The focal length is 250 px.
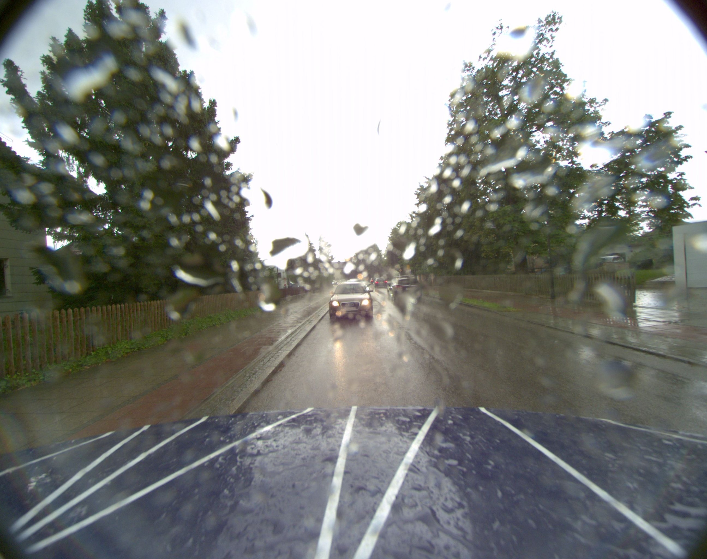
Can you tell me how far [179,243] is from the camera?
8.84m

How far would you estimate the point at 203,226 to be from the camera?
26.9 feet

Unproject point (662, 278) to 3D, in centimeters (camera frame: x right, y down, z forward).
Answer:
(1573, -19, 1271)

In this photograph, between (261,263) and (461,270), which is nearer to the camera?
(261,263)

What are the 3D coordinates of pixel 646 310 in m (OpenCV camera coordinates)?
(9.00, 0.88, 7.65)

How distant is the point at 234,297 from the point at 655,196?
66.1ft

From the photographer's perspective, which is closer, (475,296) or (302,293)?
(475,296)

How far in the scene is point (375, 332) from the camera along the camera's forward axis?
24.8 feet

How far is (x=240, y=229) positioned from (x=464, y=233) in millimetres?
14166

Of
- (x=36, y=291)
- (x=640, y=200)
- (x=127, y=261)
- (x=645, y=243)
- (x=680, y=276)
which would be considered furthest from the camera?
(x=645, y=243)

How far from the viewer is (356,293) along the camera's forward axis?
37.1ft

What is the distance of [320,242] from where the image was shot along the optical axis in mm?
50246

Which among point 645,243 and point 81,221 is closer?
point 81,221

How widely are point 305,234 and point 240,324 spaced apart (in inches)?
1229

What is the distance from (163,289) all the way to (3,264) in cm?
401

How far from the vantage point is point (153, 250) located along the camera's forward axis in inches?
258

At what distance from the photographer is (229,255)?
8.77m

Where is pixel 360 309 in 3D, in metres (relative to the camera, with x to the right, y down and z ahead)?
(0.19, 1.01, 9.17)

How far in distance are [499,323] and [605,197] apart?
13202 millimetres

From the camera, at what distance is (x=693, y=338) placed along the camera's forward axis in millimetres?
5083

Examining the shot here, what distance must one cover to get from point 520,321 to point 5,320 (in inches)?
613

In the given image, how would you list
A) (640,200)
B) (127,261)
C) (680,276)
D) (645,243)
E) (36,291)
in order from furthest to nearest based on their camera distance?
(645,243)
(640,200)
(680,276)
(36,291)
(127,261)

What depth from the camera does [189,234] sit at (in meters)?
7.90
